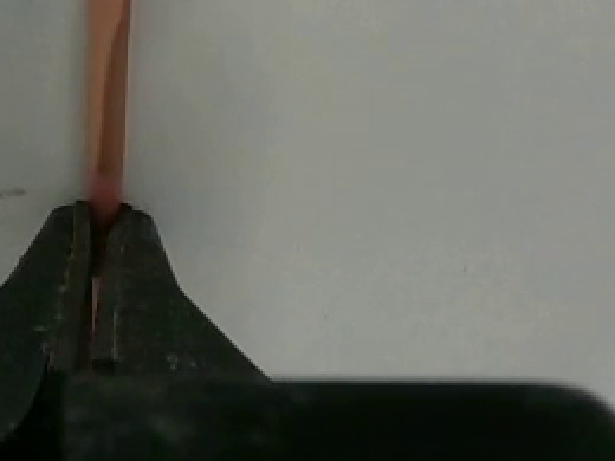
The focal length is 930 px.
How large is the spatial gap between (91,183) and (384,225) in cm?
4.9

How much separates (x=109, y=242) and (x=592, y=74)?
0.078m

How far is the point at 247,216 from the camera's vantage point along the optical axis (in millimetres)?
152

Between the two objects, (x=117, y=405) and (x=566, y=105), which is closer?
(x=117, y=405)

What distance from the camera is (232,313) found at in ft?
0.534

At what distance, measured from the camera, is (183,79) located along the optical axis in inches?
5.41

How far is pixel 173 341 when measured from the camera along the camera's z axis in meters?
0.091

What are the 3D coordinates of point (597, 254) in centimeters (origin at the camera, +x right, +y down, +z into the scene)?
(4.8, 0.3, 16.7)

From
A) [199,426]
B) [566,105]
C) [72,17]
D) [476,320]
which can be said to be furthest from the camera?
[476,320]

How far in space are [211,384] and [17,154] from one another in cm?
11.3

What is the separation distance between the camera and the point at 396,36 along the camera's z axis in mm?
139

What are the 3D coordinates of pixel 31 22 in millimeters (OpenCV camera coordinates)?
(-40, -30, 128)

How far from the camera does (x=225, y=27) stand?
13.4 centimetres

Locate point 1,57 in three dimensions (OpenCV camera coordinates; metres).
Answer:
(-0.045, -0.025, 0.131)

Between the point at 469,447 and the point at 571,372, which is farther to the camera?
the point at 571,372

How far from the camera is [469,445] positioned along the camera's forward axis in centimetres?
3.5

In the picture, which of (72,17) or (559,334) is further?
(559,334)

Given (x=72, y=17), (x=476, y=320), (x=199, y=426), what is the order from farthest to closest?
(x=476, y=320) > (x=72, y=17) > (x=199, y=426)

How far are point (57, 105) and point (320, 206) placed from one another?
0.046 m

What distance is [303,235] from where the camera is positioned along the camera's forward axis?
0.156 m

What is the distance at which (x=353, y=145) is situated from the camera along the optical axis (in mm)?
148

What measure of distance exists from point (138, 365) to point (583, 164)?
0.096 m

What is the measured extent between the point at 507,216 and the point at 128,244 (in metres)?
0.067
